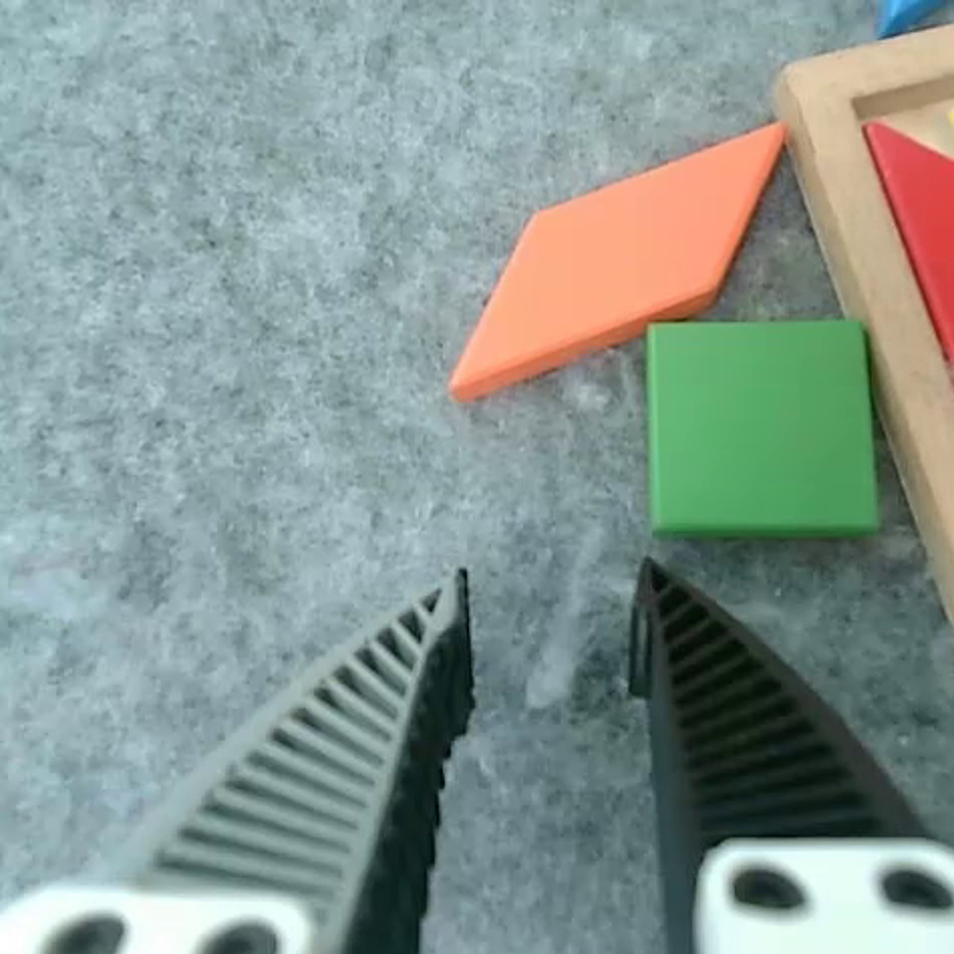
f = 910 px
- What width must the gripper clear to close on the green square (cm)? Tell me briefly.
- Roughly 3.6 centimeters.
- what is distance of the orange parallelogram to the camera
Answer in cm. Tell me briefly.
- 15.6 centimeters or so.
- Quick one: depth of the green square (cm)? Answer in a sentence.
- The depth is 14.5 centimeters.
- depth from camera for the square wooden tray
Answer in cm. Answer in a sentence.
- It's 14.7 centimeters away.
